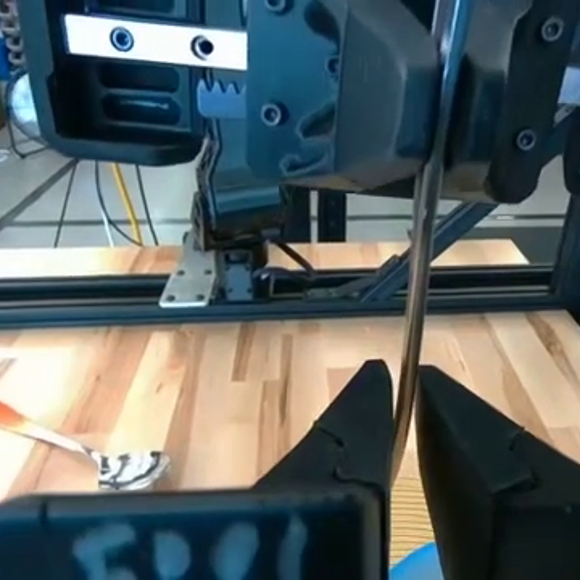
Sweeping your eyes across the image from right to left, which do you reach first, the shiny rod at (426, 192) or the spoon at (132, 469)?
the shiny rod
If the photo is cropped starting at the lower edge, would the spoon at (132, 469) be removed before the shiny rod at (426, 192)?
yes
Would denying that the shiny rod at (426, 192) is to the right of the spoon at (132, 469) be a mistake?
yes
